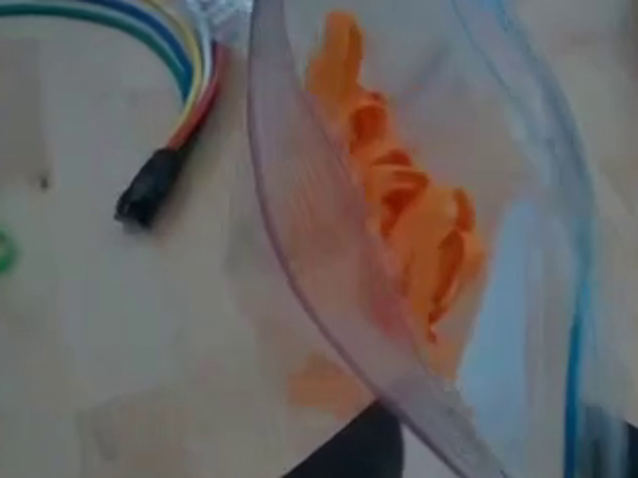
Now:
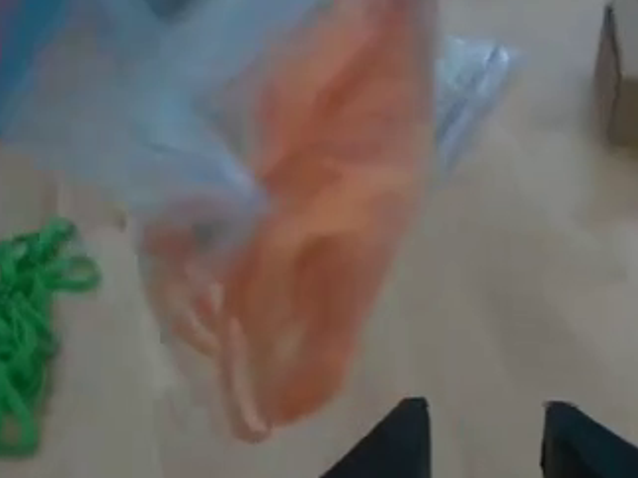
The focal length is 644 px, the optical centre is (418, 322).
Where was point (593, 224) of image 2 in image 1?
[630, 180]
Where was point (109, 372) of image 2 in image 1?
[24, 383]
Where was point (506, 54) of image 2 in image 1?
out of view
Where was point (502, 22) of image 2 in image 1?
out of view
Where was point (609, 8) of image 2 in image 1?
out of view
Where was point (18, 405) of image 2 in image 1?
out of view
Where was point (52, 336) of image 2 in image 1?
out of view
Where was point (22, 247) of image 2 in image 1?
out of view
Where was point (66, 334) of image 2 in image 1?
out of view
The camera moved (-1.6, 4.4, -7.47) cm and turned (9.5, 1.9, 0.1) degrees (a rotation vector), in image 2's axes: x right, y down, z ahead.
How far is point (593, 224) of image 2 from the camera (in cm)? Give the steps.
Same point in image 1: (630, 180)
Lens distortion: small
With the camera's turn undone = (630, 180) rotated by (-9.5, -1.9, -0.1) degrees = (602, 290)
Parallax in y = 290 - 224 = 66 px
Pixels from centre = 290 - 322 = -32 px
Depth = (focal length × move down - pixels from centre × move ahead) / parallax = (644 × 4.4 - (-32) × (-7.47)) / 66 = (2833.6 - 239.04) / 66 = 2594.56 / 66 = 39.3 cm
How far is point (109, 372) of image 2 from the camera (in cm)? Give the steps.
Same point in image 1: (24, 383)
Lens distortion: small
With the camera's turn undone = (24, 383) rotated by (-9.5, -1.9, -0.1) degrees = (-19, 497)
Parallax in x = -19 - 109 = -128 px
Pixels from centre = -19 - 418 = -437 px
Depth = (focal length × move right - pixels from centre × move ahead) / parallax = (644 × (-1.6) - (-437) × (-7.47)) / (-128) = (-1030.4 - 3264.39) / (-128) = -4294.79 / (-128) = 33.6 cm
